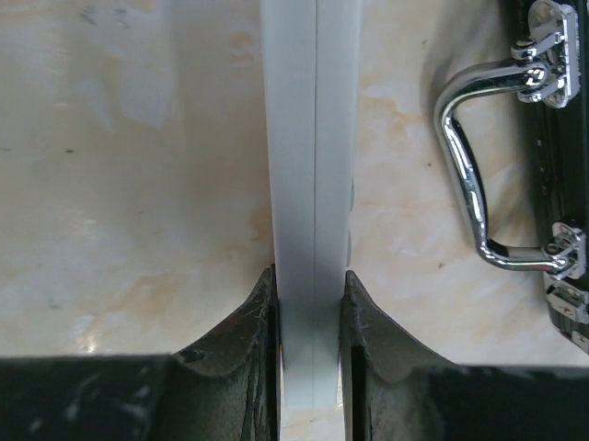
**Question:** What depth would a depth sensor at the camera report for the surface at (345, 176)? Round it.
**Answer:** Around 9 cm.

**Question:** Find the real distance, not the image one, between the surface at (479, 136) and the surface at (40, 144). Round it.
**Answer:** Around 15 cm.

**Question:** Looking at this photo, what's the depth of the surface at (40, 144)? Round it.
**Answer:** Around 11 cm.

